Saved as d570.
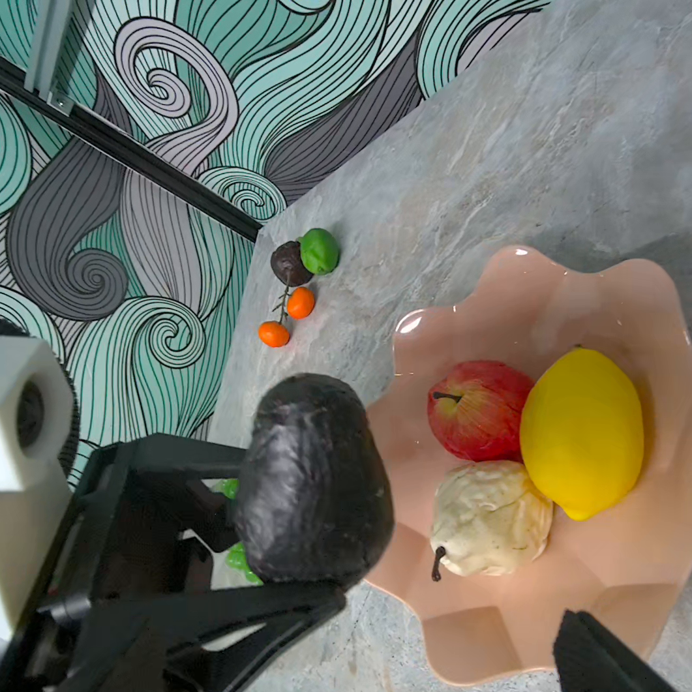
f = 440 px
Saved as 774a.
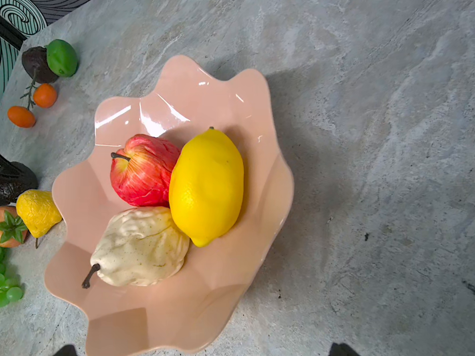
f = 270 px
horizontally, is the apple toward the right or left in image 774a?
left
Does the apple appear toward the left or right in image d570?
right
